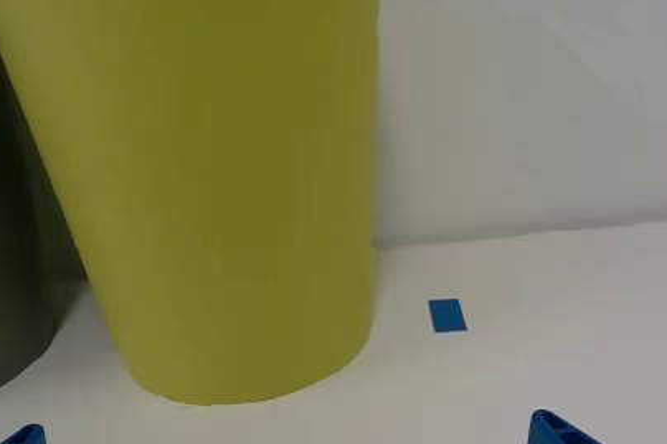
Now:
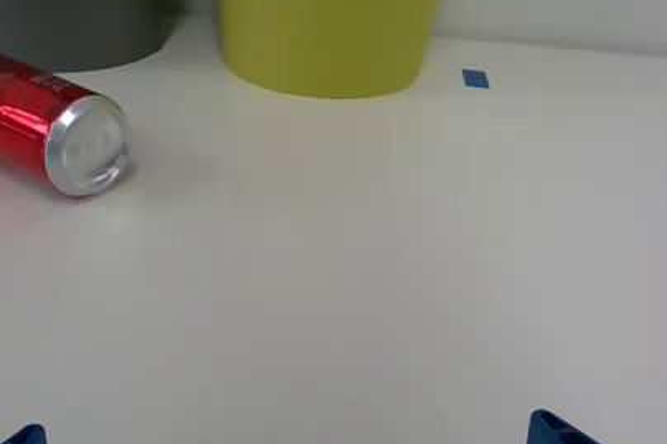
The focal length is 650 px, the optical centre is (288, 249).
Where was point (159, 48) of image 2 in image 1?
[44, 349]
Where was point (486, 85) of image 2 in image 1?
[460, 322]
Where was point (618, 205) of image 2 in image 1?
out of view
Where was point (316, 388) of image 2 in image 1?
out of view
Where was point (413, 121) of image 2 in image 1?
[368, 422]
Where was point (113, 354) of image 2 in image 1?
out of view
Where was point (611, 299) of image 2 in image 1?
out of view
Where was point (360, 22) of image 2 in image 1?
[269, 307]
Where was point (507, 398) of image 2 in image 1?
out of view
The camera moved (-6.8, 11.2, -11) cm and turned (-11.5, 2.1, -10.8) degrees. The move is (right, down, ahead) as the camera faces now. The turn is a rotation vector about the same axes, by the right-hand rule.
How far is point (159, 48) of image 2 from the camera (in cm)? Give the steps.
Match in image 1: (44, 349)
Lens distortion: small
With the camera's turn undone = (44, 349) rotated by (11.5, -2.1, 10.8) degrees = (15, 169)
Disparity in x = 15 - 159 = -144 px
Pixels from centre = 15 - 288 = -273 px
Depth = (focal length * move right - pixels from centre * move ahead) / disparity = (650 * (-6.8) - (-273) * (-11)) / (-144) = (-4420 - 3003) / (-144) = -7423 / (-144) = 51.5 cm
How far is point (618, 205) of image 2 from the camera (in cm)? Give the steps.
Match in image 1: out of view, so can't triangulate
Depth by eye ≈ 36.3 cm
